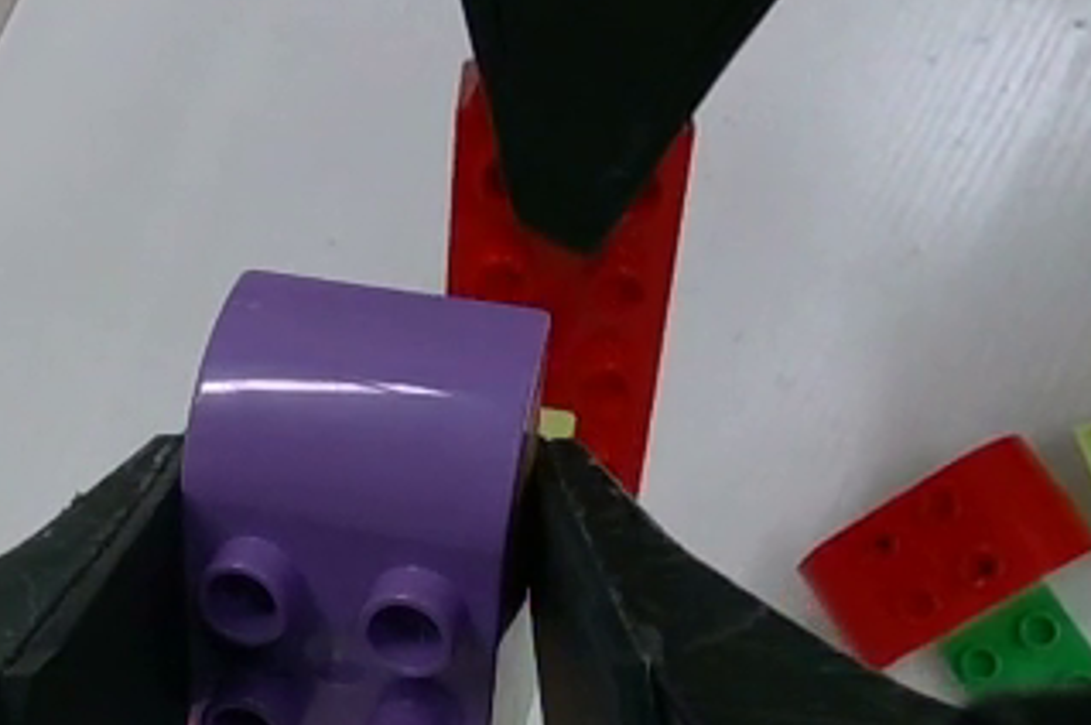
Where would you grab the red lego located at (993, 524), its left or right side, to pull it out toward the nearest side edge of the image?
Right
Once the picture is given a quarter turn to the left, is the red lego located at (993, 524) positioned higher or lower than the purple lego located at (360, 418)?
Higher
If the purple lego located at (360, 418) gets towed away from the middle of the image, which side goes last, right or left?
Right
